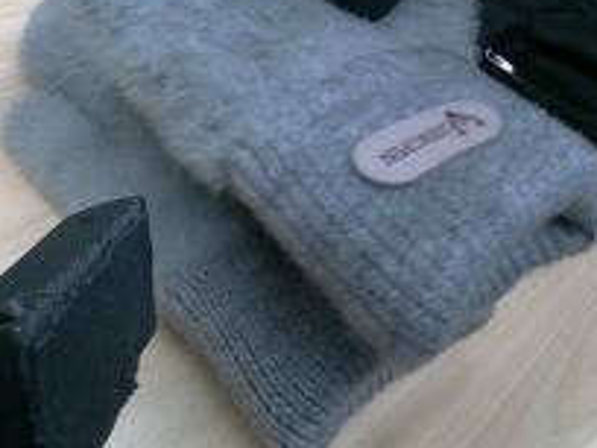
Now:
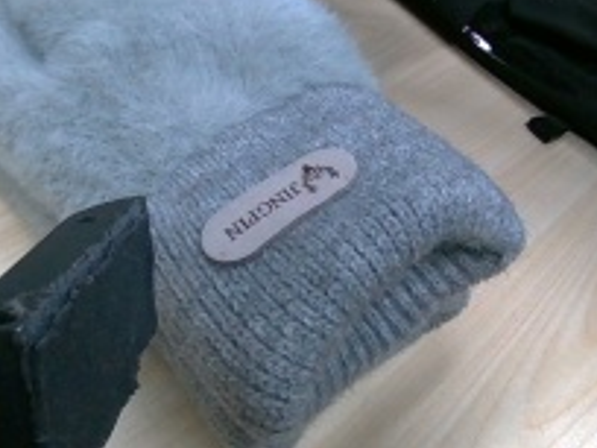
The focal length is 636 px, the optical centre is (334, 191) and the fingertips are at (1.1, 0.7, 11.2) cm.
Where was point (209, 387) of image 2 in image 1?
[248, 385]
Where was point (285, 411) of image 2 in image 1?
[323, 409]
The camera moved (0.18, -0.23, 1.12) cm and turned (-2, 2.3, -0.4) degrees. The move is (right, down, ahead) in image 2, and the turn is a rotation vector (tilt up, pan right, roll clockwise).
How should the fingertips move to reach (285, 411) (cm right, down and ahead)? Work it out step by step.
Same point in image 1: (323, 409)
Lens distortion: small
With the camera's turn undone = (323, 409) rotated by (2, -2.3, 0.4) degrees = (296, 385)
Parallax in y = 385 - 411 = -26 px
Pixels from centre = 385 - 191 = 194 px
Depth = (focal length * move down - pixels from centre * move ahead) / parallax = (636 * (-0.23) - 194 * 1.12) / (-26) = (-146.28 - 217.28) / (-26) = -363.56 / (-26) = 14.0 cm
Right of the camera = (x - centre x) * depth / focal length = (285 - 334) * 14.0 / 636 = -1.1 cm
Down from the camera = (y - centre y) * depth / focal length = (411 - 191) * 14.0 / 636 = 4.8 cm
From the fingertips = (right, down, depth) - fingertips = (-1.1, 4.8, 14.0) - (1.1, 0.7, 11.2) = (-2.2, 4.1, 2.8) cm
Would the fingertips close on that exact spot? no
